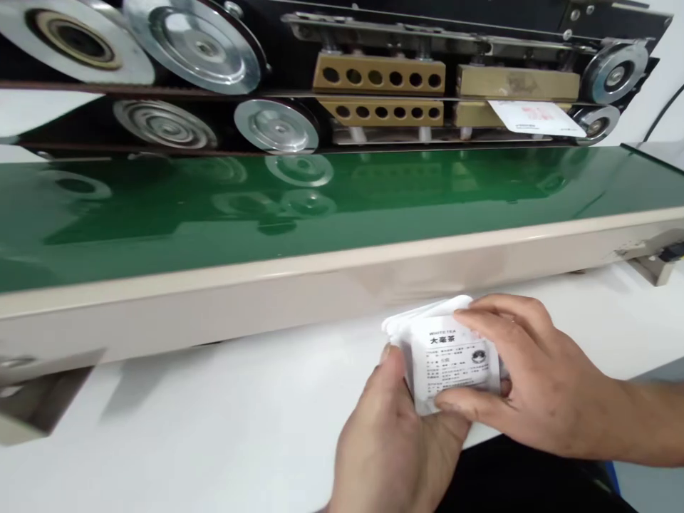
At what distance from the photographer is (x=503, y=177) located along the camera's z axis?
0.212 m

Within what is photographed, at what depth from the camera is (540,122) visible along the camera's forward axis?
0.122 m

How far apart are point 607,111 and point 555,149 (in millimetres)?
61

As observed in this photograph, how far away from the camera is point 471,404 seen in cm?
12.7

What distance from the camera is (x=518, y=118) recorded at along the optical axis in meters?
0.130

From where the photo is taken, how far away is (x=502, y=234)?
11.5 cm

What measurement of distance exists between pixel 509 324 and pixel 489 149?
0.752ft

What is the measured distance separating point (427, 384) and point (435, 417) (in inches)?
1.31

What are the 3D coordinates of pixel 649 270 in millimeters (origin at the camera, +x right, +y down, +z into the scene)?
(337, 22, 139)

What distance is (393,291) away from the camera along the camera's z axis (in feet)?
0.644

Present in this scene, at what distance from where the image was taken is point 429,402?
0.152m

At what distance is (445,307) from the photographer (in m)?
0.160

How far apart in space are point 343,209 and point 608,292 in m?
0.344

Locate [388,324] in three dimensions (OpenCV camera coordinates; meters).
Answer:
(0.031, 0.068, 0.177)

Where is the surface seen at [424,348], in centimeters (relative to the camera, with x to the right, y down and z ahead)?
(5.1, 8.5, 15.3)

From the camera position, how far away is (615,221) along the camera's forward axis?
0.300ft
